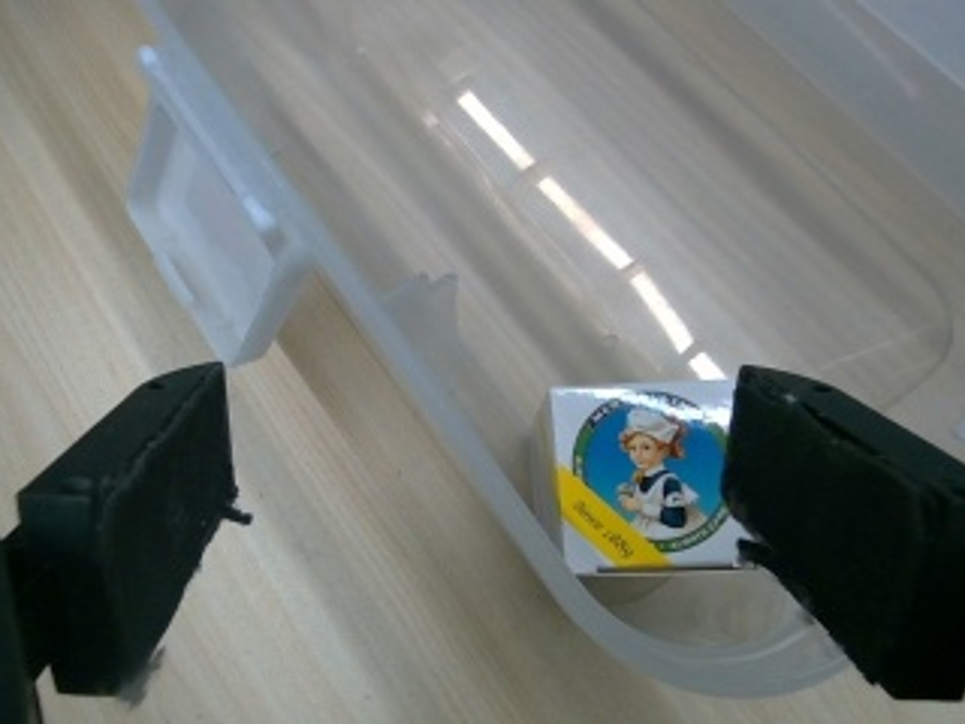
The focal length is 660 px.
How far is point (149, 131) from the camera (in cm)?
17.8
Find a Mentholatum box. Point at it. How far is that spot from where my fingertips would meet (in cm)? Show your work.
Where the fingertips would meet: at (473, 399), depth ≈ 11.2 cm
Mentholatum box: at (628, 457), depth ≈ 15.3 cm
Forward = object depth - fingertip depth = 15.3 - 11.2 = 4.1 cm
Right of the fingertips ≈ 4.0 cm
Down from the fingertips ≈ 1.6 cm
Straight-line distance = sqrt(forward^2 + right^2 + down^2) = sqrt(4.1^2 + 4.0^2 + 1.6^2) = 5.9 cm
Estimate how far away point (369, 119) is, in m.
0.267
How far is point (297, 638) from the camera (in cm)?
21.0
